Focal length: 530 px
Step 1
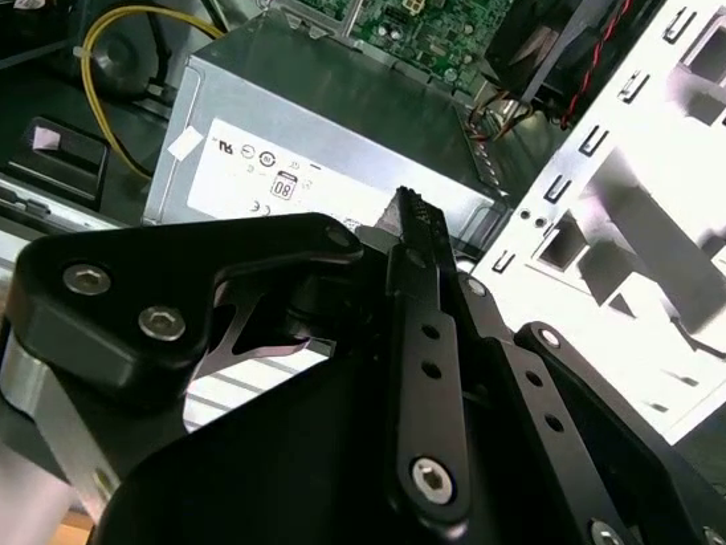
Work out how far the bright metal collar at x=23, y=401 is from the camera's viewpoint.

0.080 metres.

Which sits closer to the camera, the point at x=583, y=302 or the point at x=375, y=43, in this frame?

The point at x=375, y=43.

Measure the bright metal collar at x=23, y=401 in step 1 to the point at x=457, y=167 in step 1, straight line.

0.188 metres.

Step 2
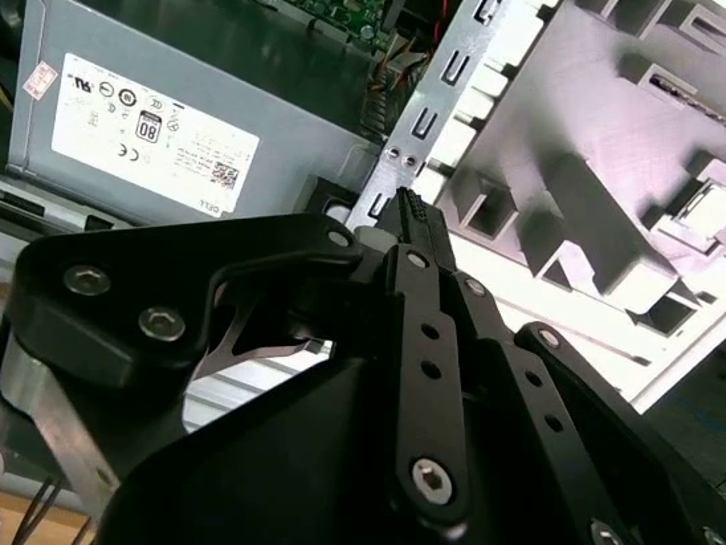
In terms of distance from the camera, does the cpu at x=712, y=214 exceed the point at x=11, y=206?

Yes.

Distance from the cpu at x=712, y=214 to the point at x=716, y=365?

1.491 metres.

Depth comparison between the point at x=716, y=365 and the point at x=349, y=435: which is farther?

The point at x=716, y=365.

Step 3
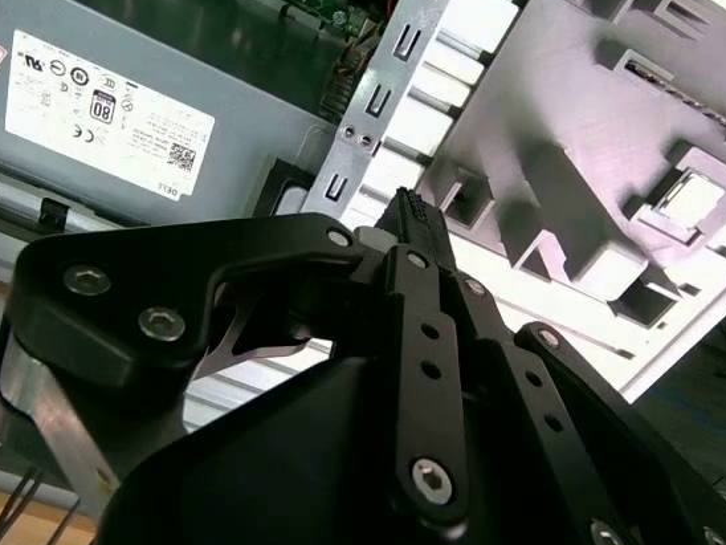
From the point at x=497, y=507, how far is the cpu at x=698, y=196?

0.368 metres.

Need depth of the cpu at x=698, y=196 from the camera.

0.360 metres.

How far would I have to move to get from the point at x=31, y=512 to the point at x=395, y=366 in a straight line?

1.035 metres.

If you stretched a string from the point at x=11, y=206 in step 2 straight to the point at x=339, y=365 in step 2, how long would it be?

0.200 metres.

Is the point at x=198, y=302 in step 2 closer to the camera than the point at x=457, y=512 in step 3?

No.

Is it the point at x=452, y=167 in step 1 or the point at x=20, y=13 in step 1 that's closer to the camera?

The point at x=452, y=167 in step 1.

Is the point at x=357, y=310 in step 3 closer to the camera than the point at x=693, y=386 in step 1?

Yes.

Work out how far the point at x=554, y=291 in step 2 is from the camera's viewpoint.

0.436 metres.

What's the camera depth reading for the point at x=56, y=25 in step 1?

0.305 metres.

